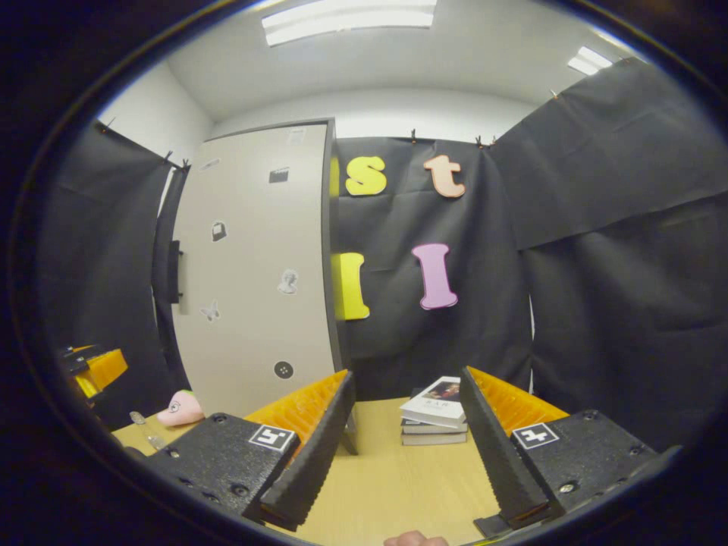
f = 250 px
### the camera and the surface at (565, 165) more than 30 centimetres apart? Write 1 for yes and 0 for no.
1

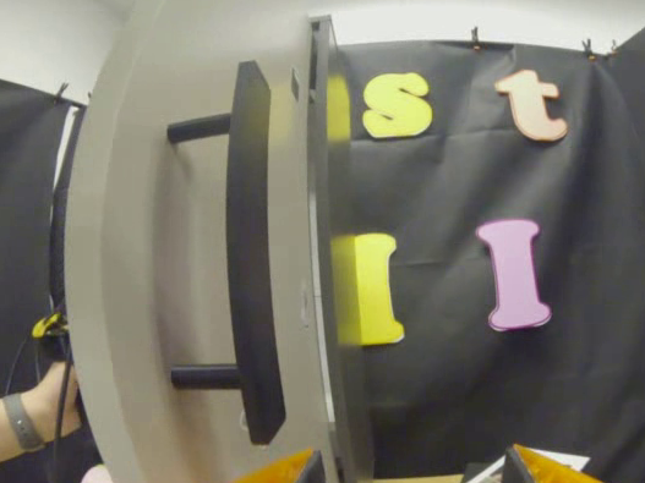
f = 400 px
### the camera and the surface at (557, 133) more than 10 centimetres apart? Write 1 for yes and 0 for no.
1

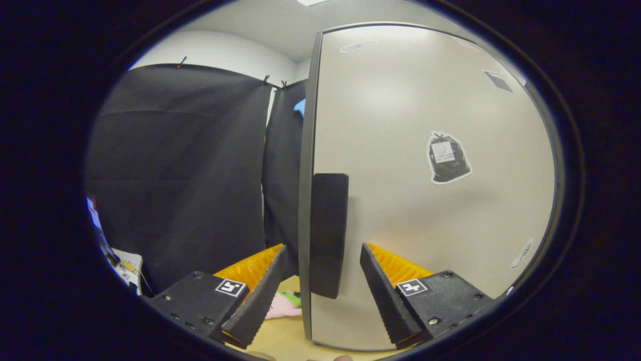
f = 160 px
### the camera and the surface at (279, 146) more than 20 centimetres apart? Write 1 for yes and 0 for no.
1

